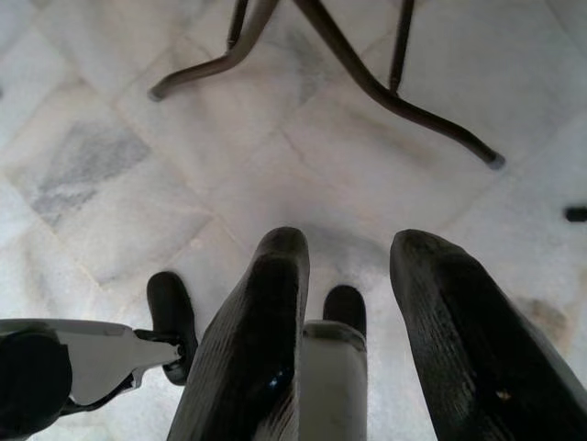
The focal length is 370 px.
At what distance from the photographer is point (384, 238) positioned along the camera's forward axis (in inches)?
25.16

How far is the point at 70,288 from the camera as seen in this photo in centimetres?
70.5

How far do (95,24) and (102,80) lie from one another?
13.8 cm

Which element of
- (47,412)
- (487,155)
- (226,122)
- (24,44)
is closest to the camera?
(47,412)

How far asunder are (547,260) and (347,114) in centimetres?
41.6

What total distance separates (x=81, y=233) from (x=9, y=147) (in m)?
0.26

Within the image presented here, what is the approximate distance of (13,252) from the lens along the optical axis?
73.1cm

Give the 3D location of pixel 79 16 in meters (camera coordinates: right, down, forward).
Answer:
(-0.469, -0.437, 0.798)

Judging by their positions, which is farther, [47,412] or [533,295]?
[533,295]

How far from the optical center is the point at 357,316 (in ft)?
1.98

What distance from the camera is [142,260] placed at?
2.265 feet

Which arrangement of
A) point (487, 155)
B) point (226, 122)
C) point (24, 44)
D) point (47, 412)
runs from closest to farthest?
point (47, 412)
point (487, 155)
point (226, 122)
point (24, 44)

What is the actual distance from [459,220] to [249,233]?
1.196 ft

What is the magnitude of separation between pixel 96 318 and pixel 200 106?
0.45 m

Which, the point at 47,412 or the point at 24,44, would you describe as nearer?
the point at 47,412

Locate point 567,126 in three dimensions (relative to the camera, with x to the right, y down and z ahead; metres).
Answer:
(0.462, -0.156, 0.626)

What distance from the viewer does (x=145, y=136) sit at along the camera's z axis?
0.72m

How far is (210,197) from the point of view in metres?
0.69

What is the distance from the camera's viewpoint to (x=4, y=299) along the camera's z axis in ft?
2.37

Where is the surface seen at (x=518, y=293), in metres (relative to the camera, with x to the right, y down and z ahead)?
(0.370, 0.124, 0.611)

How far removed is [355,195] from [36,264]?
0.63m

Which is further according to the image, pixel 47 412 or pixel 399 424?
pixel 399 424

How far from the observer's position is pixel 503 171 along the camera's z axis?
0.63 meters
